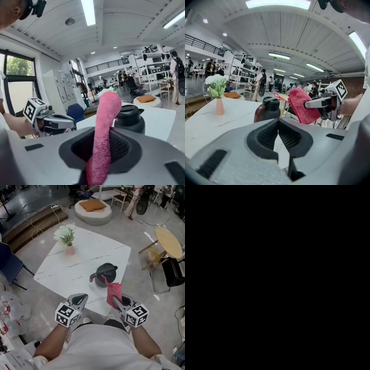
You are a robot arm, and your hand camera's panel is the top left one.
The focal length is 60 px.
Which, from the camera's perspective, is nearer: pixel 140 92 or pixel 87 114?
pixel 140 92

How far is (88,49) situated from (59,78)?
1.773 metres

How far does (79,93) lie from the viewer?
282.7cm

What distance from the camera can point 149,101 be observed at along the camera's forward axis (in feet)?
4.588

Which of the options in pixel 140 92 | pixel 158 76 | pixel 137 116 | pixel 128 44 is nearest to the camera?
pixel 137 116

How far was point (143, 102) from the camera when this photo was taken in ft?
4.790

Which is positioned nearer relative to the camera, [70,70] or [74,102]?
[74,102]

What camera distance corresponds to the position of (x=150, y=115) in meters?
0.352

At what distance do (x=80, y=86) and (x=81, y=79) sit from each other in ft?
3.175

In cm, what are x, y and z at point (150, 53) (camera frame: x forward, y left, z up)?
(158.7, -219.0, 156.9)

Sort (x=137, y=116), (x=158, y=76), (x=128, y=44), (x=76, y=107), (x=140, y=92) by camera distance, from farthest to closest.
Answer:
(x=158, y=76), (x=128, y=44), (x=140, y=92), (x=76, y=107), (x=137, y=116)

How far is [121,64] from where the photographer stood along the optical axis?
431.3 centimetres

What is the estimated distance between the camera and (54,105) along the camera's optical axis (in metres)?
1.582

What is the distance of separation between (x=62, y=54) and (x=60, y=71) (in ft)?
4.349

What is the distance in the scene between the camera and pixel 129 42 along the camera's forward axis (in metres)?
2.145

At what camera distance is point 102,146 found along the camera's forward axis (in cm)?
7.0

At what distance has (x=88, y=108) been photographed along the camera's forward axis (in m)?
2.910

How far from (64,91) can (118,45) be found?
112.64 inches

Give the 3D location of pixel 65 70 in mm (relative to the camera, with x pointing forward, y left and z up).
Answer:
(3008, 1376, 1089)

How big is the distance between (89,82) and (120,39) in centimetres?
269.9

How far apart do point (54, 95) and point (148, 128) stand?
1.864m

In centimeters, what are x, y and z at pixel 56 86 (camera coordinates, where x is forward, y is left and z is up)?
(151.5, 91.4, 16.7)
